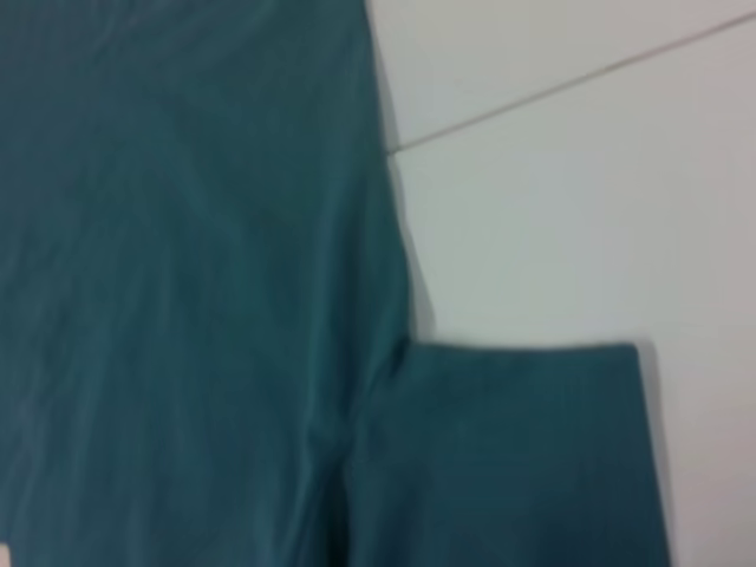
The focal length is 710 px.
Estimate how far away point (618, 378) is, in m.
0.227
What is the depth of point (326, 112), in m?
0.342
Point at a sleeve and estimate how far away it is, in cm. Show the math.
Position in the image: (509, 462)
Edges: (353, 457), (659, 455)
Apparent size = √((659 − 353)² + (457 − 455)²) = 306 px
Real size ≈ 9.9 cm
Distance = focal length × real size / apparent size = 710 × 9.9 / 306 = 23.0 cm
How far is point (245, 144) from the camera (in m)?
0.353
